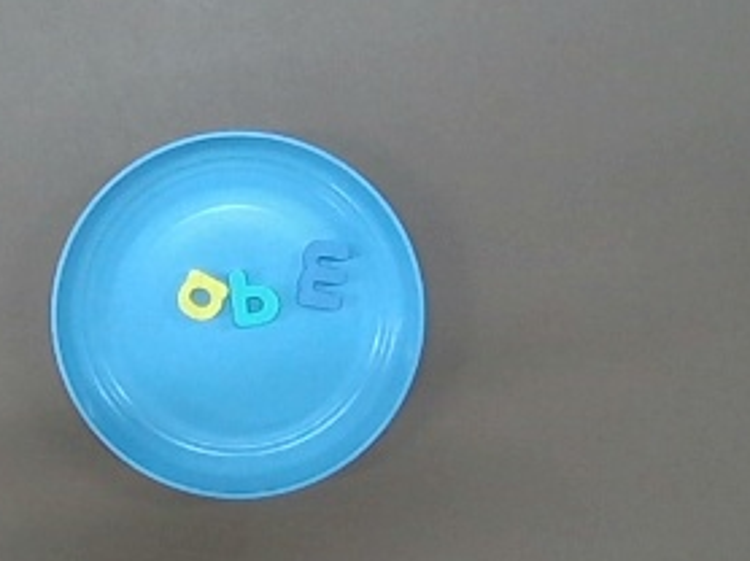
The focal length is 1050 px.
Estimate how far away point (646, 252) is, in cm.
57.7
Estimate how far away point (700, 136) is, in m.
0.569
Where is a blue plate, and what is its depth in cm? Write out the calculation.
Pixel: (138, 397)
Opposite edges: (49, 316), (424, 316)
Apparent size = 424 - 49 = 375 px
Real size: about 19.8 cm
Depth = focal length * real size / apparent size = 1050 * 19.8 / 375 = 55.4 cm
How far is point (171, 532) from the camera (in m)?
0.595
